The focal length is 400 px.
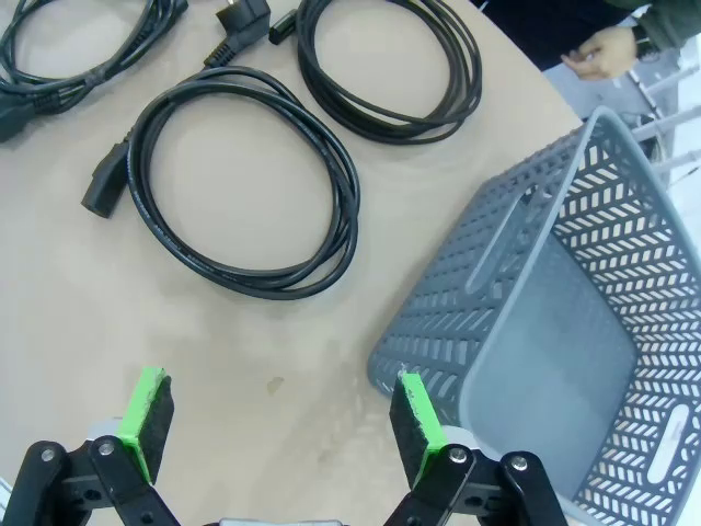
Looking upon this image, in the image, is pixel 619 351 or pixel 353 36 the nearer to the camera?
pixel 353 36

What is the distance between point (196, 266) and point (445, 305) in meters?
0.142

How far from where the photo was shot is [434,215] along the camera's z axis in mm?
297

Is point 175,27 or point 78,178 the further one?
point 175,27

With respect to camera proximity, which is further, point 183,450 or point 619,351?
point 619,351

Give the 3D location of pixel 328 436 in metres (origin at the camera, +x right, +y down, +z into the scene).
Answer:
(-0.015, 0.108, 0.249)

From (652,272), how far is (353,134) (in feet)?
0.914

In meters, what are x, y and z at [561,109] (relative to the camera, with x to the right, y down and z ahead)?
(0.230, -0.179, 0.370)

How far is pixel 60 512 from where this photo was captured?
6.5 cm

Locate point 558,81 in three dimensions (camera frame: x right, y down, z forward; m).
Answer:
(1.031, -0.949, 1.642)

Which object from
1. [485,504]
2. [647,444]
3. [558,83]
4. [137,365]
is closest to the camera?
[485,504]

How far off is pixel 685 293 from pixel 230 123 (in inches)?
15.54

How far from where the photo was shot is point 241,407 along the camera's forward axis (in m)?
0.233

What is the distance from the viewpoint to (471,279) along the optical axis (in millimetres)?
208

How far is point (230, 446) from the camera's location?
22.8 centimetres

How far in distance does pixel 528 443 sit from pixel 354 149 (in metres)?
0.282

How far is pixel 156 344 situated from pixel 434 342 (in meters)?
0.162

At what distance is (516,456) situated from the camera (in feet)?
0.289

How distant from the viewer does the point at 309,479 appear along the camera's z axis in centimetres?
24.1

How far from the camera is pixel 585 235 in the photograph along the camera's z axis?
304 millimetres

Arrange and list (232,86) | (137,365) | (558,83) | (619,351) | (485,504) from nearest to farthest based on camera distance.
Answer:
(485,504) < (137,365) < (232,86) < (619,351) < (558,83)

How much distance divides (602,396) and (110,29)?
1.822 ft

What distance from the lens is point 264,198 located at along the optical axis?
0.835ft
